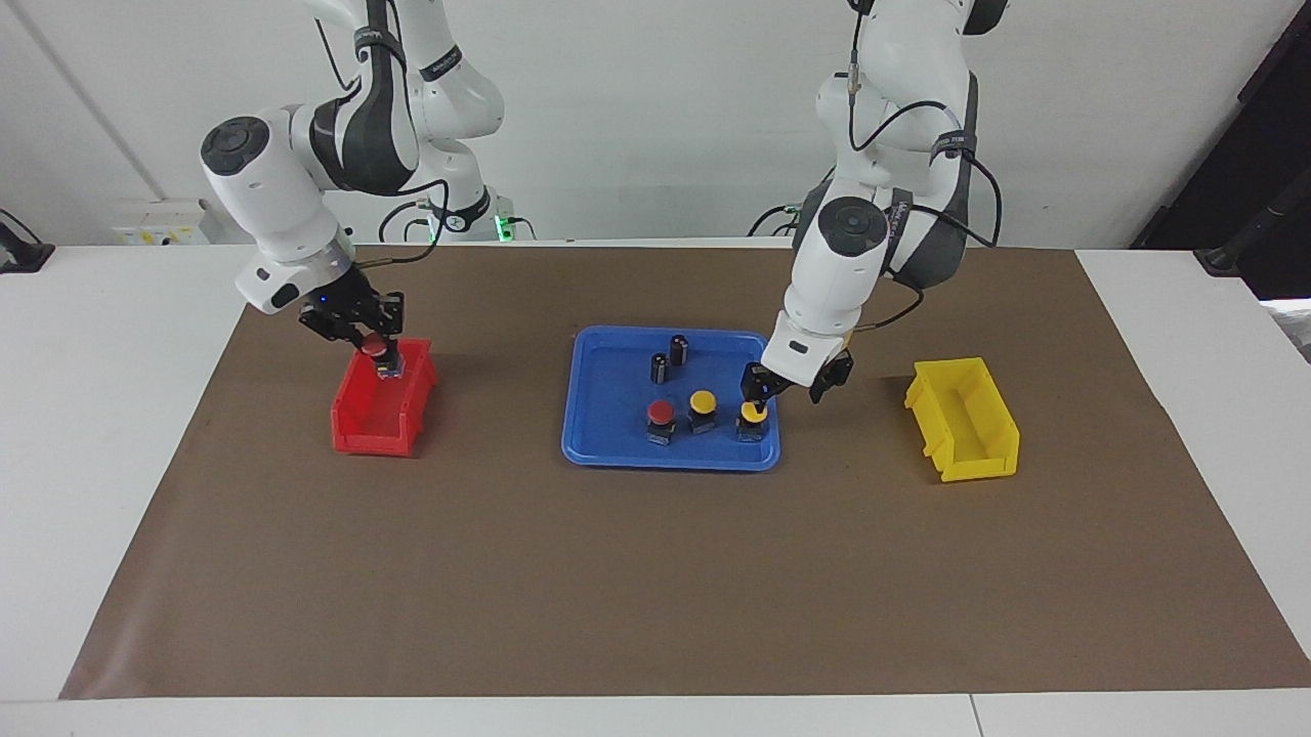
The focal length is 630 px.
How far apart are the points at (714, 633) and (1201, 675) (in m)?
0.630
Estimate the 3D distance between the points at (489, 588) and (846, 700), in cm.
48.4
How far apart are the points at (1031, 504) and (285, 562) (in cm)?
108.3
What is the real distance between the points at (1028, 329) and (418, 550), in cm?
109.5
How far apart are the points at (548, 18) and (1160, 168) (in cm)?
185.5
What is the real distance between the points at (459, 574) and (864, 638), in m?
0.552
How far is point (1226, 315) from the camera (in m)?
1.183
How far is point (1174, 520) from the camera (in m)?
0.936
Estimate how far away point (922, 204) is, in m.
0.683
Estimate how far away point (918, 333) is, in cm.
113.0
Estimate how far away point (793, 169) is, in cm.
185.7
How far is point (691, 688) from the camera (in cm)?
78.7
